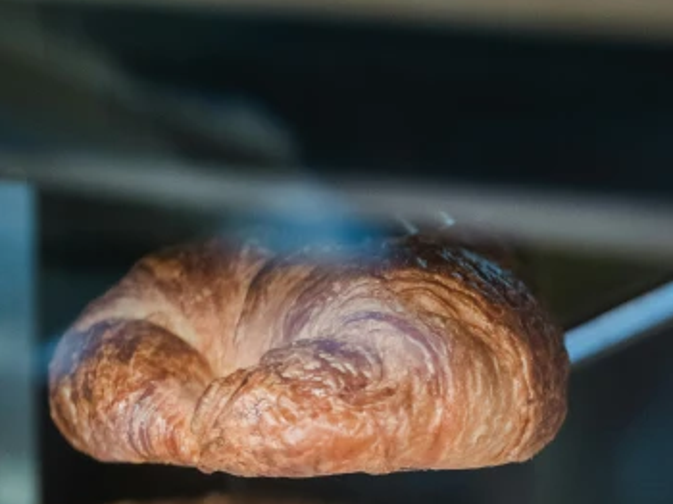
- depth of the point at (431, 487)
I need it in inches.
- 28.3 inches.
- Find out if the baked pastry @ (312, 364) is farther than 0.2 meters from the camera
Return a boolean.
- True
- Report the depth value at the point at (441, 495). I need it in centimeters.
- 71.5 centimeters.
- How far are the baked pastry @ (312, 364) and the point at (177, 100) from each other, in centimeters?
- 7.4 centimeters.
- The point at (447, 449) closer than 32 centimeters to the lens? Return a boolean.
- False
